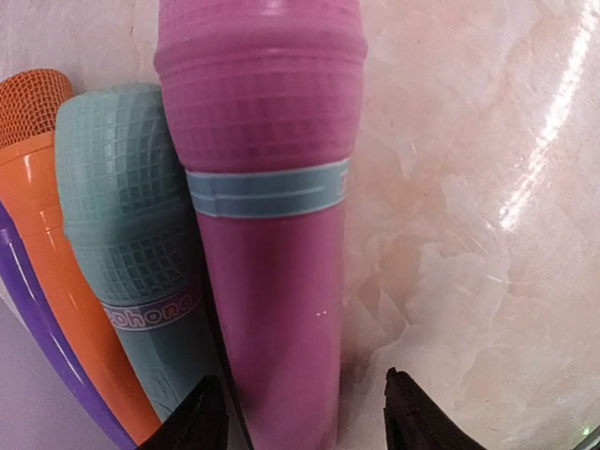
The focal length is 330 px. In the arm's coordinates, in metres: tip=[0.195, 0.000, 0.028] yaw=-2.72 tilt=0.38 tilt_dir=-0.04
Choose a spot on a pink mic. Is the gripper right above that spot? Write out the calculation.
Pink mic: pixel (267, 187)
Where the gripper would land: (305, 389)
Offset right in the image ≈ 0.000 m
Offset up in the image ≈ 0.065 m
Image right, in the arm's axes = (cos(yaw), sin(yaw)) = (cos(-2.72), sin(-2.72)) = (-0.912, -0.409)
Image up, in the arm's axes = (-sin(yaw), cos(yaw)) = (0.409, -0.912)
Move = offset right × image right + offset up × image up = 0.000 × (-0.912, -0.409) + 0.065 × (0.409, -0.912) = (0.027, -0.059) m
New position = tip + move = (0.195, 0.000) + (0.027, -0.059) = (0.222, -0.059) m
Length of the move = √(0.027² + (-0.059)²) = 0.065 m
Lined up (within 0.02 m)? 0.065 ≥ 0.02, so no
